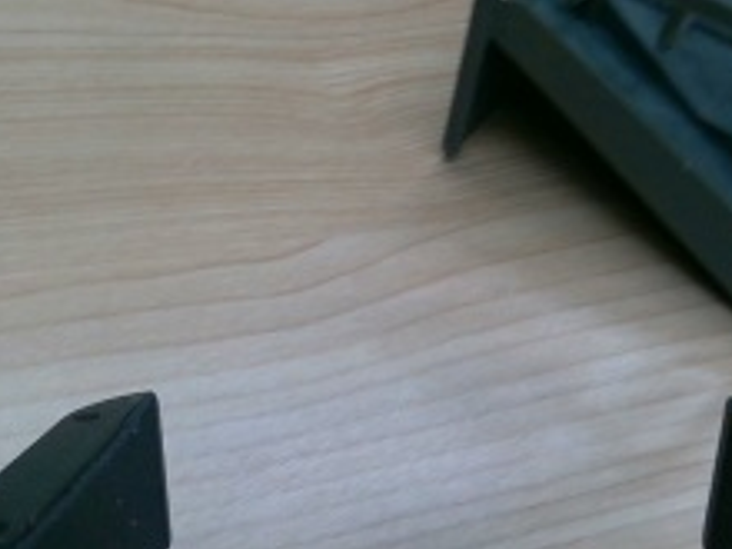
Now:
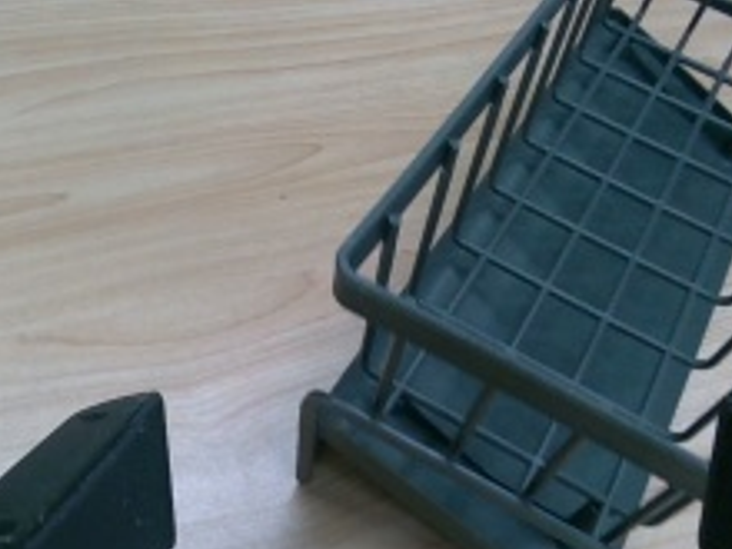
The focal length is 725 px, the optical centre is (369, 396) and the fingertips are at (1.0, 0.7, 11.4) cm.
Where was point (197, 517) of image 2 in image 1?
[321, 178]
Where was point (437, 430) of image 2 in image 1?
[636, 40]
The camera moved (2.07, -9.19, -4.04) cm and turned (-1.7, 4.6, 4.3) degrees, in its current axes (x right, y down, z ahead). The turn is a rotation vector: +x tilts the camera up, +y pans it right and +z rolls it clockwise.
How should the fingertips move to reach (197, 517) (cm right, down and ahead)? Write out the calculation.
Same point in image 1: (321, 178)
Lens distortion: small
With the camera's turn undone = (321, 178) rotated by (1.7, -4.6, -4.3) degrees = (244, 159)
Disparity in y = 159 - 517 = -358 px
Pixels from centre = 159 - 396 = -237 px
Depth = (focal length × move down - pixels from centre × move ahead) / disparity = (725 × (-9.19) - (-237) × (-4.04)) / (-358) = (-6662.75 - 957.48) / (-358) = -7620.23 / (-358) = 21.3 cm
Right of the camera = (x - centre x) × depth / focal length = (197 - 369) × 21.3 / 725 = -5.1 cm
Down from the camera = (y - centre y) × depth / focal length = (517 - 396) × 21.3 / 725 = 3.6 cm
Offset = (right, down, depth) - fingertips = (-5.1, 3.6, 21.3) - (1.0, 0.7, 11.4) = (-6.1, 2.9, 9.9) cm
Between the fingers? no
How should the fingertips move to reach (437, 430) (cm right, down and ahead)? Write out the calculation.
Same point in image 1: (636, 40)
Lens distortion: small
With the camera's turn undone = (636, 40) rotated by (1.7, -4.6, -4.3) degrees = (548, 5)
Disparity in y = 5 - 430 = -425 px
Pixels from centre = 5 - 396 = -391 px
Depth = (focal length × move down - pixels from centre × move ahead) / disparity = (725 × (-9.19) - (-391) × (-4.04)) / (-425) = (-6662.75 - 1579.64) / (-425) = -8242.39 / (-425) = 19.4 cm
Right of the camera = (x - centre x) × depth / focal length = (437 - 369) × 19.4 / 725 = 1.8 cm
Down from the camera = (y - centre y) × depth / focal length = (430 - 396) × 19.4 / 725 = 0.9 cm
Offset = (right, down, depth) - fingertips = (1.8, 0.9, 19.4) - (1.0, 0.7, 11.4) = (0.8, 0.2, 8.0) cm
Between the fingers? no
